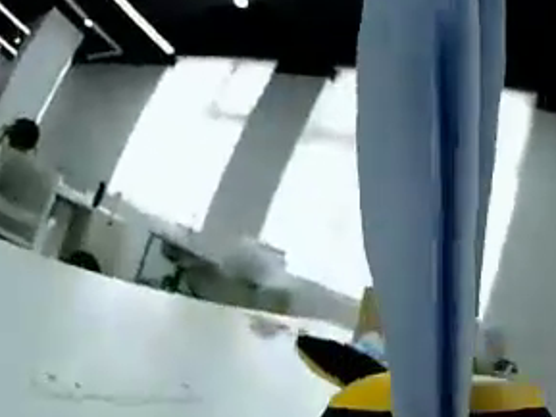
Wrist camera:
Please estimate how far the surface at 551,191 lies from the surface at 81,216. In m, please.
around 3.59 meters
What's the range from the camera to the surface at 272,300? In m, please.
around 2.78 meters
How far is the surface at 181,116 from me, looking through this camera? In m, please.
around 4.28 meters
How far into the scene is the surface at 312,87, counting from the camera? In m, please.
around 3.48 meters
